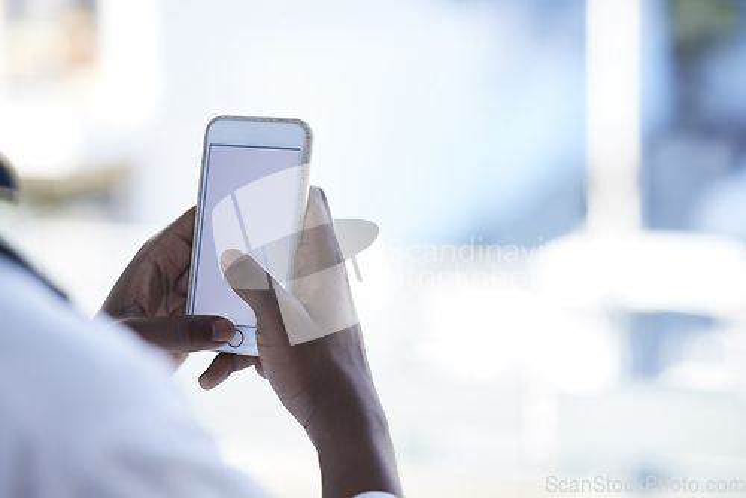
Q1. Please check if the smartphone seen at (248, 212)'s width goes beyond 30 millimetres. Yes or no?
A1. yes

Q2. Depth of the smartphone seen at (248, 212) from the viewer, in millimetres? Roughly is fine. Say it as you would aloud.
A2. seven hundred forty-four millimetres

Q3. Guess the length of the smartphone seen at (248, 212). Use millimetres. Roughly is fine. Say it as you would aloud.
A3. one hundred thirty-three millimetres

